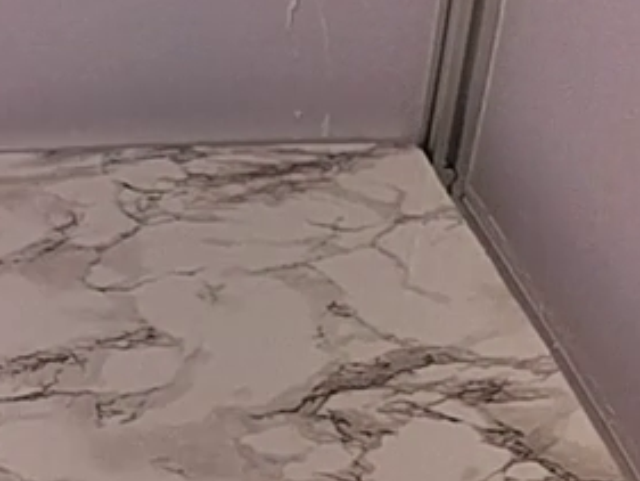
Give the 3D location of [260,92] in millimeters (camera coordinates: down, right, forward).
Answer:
(-97, -39, 510)

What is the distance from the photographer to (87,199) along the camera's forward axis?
0.424m

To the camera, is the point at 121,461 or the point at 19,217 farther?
the point at 19,217

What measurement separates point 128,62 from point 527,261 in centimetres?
27.7

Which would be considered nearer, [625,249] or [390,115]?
[625,249]

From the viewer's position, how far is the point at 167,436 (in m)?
0.290

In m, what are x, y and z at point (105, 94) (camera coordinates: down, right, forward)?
(-0.094, -0.138, 0.489)

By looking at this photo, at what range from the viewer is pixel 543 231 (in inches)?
17.47

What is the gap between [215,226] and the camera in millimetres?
414

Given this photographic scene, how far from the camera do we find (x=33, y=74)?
0.470 metres

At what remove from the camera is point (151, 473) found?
0.899 ft

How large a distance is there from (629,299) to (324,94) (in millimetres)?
253

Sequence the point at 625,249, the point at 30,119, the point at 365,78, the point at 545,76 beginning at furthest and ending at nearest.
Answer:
the point at 365,78
the point at 30,119
the point at 545,76
the point at 625,249

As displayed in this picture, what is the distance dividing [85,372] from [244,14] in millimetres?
263

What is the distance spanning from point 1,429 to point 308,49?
0.318 m

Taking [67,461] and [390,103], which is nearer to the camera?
[67,461]

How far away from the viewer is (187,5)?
1.541 feet

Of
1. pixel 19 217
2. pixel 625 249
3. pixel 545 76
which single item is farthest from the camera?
pixel 545 76

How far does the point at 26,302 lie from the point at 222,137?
207 millimetres

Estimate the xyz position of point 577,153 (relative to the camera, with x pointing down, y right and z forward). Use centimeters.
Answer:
(-4.6, 13.8, 40.5)

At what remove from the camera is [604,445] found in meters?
0.305

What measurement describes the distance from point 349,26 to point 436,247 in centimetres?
16.9

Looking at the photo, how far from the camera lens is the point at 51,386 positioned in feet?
0.997
